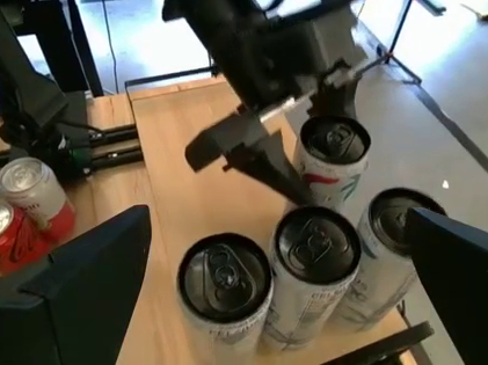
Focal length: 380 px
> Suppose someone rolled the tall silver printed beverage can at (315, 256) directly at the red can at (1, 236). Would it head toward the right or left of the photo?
left
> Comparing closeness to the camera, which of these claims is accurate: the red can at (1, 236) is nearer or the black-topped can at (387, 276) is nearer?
the black-topped can is nearer
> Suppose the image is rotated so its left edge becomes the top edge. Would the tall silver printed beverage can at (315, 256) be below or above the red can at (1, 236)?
below
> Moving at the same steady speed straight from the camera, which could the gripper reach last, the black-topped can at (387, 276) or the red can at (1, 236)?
the red can
